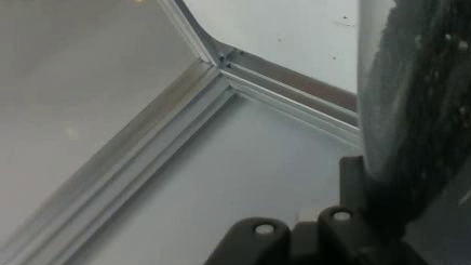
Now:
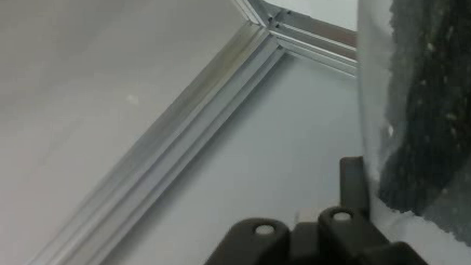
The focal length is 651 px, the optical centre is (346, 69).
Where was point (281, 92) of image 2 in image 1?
[227, 133]
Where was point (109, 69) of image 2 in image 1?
[50, 100]
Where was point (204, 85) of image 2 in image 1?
[147, 122]
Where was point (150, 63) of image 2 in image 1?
[94, 96]
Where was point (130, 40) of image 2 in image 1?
[75, 71]
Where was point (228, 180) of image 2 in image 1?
[163, 223]
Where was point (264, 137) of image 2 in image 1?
[205, 180]
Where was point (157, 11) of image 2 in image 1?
[106, 43]
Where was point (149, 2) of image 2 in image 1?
[99, 34]
